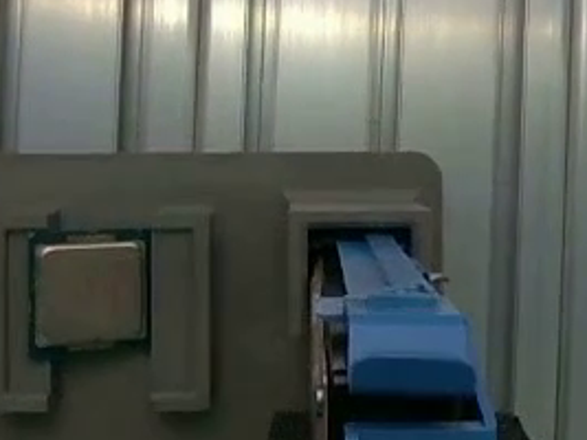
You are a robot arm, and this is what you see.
[INFO] closer one (point x=445, y=355, the small square silver chip at x=93, y=291): point x=445, y=355
[INFO] point x=34, y=201 depth from viewpoint (centimetres): 26.9
[INFO] point x=297, y=137 z distance from camera (centimetres): 27.4
